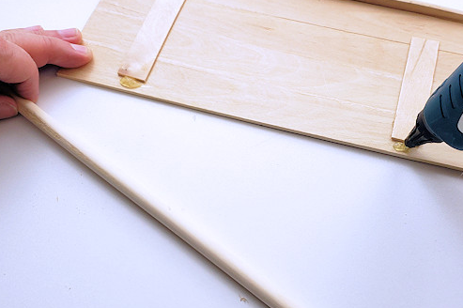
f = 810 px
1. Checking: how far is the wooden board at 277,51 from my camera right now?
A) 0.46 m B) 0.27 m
A
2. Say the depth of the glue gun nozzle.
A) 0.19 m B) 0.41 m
B
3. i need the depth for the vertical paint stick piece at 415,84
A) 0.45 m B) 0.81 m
A
